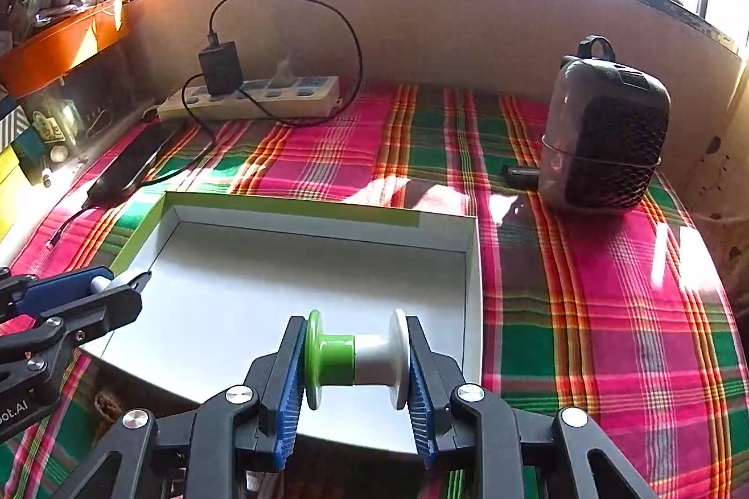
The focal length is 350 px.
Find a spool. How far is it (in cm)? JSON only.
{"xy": [334, 359], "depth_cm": 9.9}
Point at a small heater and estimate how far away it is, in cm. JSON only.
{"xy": [606, 126], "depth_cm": 19.4}
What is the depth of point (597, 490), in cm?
4.6
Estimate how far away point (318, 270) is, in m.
0.237
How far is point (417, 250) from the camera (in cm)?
24.2
